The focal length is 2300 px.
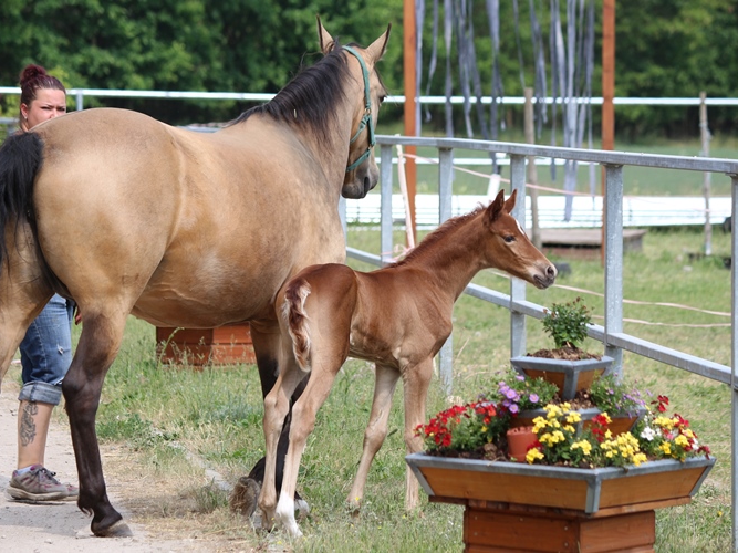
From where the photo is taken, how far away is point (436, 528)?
9.09 meters

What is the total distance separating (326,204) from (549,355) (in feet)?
10.6

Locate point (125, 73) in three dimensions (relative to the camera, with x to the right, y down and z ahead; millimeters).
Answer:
(-6255, -5217, 59174)

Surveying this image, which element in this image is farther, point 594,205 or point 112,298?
point 594,205

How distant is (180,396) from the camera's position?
13.8 meters

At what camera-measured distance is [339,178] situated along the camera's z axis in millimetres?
11265

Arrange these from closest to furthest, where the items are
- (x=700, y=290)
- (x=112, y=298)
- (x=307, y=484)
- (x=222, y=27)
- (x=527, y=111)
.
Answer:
(x=112, y=298) < (x=307, y=484) < (x=700, y=290) < (x=527, y=111) < (x=222, y=27)

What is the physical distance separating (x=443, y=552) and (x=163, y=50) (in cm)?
5218

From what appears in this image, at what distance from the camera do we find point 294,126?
10.8 m

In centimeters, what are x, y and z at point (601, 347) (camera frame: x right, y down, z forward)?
(185, 57, 1838)

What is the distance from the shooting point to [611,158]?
388 inches

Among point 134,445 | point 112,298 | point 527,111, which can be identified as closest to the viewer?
point 112,298

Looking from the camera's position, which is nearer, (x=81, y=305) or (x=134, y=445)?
(x=81, y=305)

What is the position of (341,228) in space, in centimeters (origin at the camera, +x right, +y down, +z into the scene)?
(-13, -22, 1070)

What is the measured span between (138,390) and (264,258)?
15.9 feet

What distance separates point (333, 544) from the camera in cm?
866

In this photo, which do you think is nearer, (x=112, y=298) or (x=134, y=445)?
(x=112, y=298)

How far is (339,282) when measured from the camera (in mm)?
9039

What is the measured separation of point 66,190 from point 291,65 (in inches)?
2273

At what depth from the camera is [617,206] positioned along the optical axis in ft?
32.5

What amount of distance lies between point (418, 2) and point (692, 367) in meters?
17.4

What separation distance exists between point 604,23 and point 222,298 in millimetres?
17924

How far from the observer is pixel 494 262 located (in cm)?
1020
